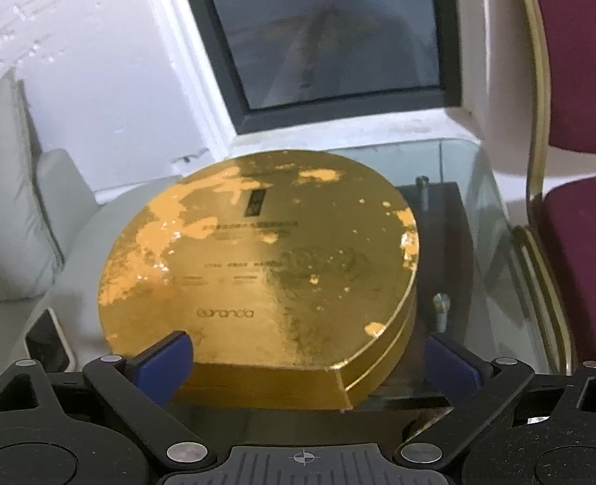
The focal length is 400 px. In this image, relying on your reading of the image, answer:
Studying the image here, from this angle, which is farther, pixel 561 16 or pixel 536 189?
pixel 536 189

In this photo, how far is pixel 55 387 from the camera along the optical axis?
0.254 ft

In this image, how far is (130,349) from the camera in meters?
0.337

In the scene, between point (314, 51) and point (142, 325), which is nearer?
point (142, 325)

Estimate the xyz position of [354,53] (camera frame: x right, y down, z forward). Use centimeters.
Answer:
(10.6, -36.7, 70.2)

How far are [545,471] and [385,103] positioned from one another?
2.604ft

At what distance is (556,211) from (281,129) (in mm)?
539

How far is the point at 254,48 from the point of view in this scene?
70.3cm

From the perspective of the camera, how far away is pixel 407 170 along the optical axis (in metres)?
0.670

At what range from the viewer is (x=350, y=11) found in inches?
25.39

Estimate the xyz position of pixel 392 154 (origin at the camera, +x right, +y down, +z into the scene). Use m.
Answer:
(0.172, -0.162, 0.700)

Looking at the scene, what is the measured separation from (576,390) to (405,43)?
29.77 inches

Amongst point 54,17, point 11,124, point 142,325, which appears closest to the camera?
point 142,325

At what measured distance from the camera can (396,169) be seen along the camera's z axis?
0.675 metres

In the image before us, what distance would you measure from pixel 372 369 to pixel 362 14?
2.050 ft

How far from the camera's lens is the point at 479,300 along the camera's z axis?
48.2 cm

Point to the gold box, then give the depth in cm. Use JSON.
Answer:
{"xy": [263, 280], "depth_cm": 37.4}

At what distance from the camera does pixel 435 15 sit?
2.065 feet
